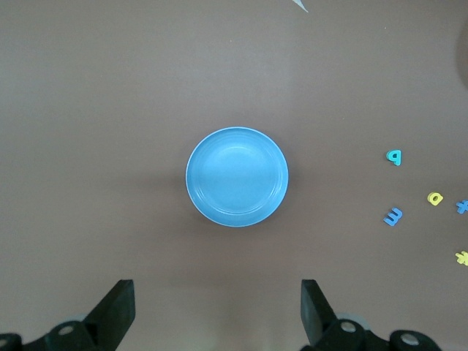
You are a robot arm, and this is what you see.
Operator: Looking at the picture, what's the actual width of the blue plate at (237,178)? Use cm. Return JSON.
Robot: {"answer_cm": 19.7}
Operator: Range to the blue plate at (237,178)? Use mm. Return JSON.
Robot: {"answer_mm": 565}
